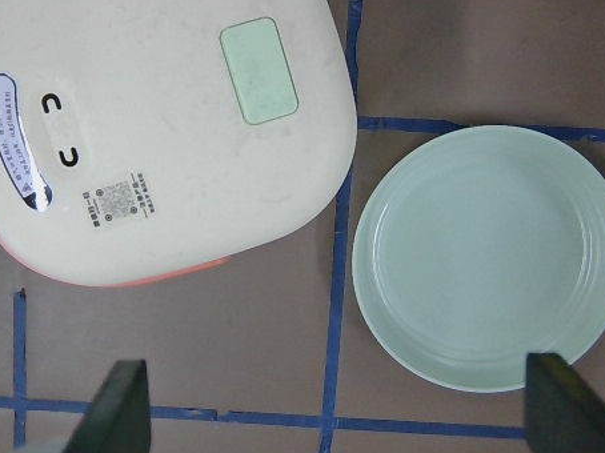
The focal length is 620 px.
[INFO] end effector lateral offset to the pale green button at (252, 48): 28mm to the left
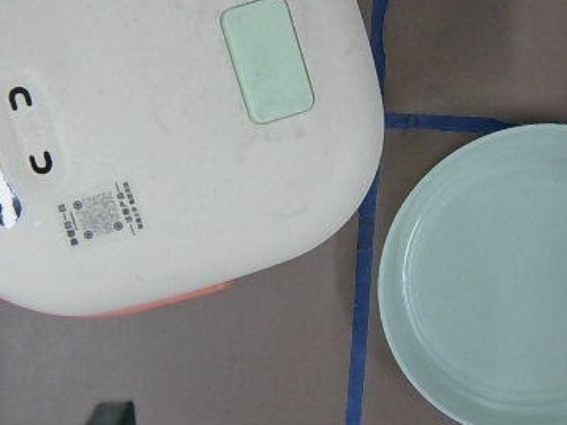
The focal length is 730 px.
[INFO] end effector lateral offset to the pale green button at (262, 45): 27mm to the left
